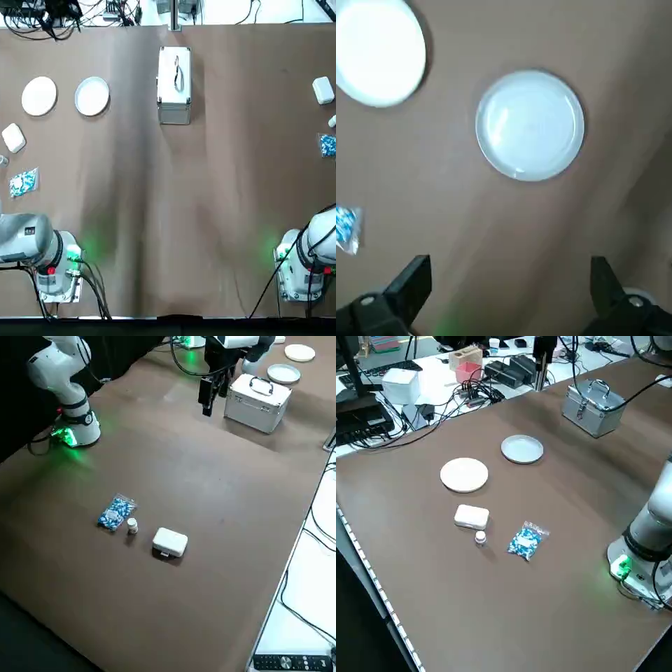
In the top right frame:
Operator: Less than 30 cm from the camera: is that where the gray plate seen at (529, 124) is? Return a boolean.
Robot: false
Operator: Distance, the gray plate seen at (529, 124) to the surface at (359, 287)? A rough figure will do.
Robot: about 54 cm
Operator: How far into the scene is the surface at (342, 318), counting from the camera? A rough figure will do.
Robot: about 10 cm
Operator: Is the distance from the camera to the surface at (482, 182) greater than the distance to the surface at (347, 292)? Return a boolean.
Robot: false
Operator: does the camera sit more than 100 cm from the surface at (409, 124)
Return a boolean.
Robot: false
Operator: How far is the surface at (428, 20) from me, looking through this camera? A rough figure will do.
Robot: about 46 cm
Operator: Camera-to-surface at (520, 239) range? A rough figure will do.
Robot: about 54 cm
